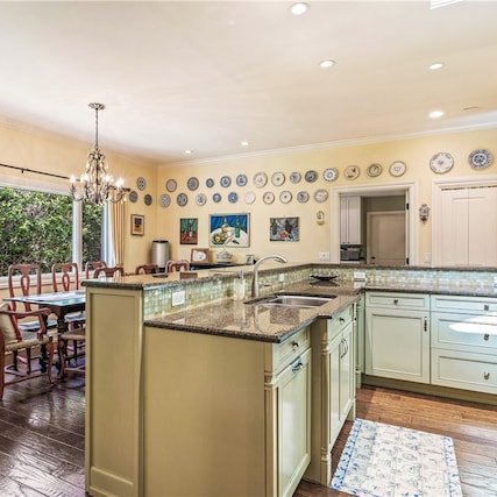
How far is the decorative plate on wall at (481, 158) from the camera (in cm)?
461.7
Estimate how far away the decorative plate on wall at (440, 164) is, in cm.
484.0
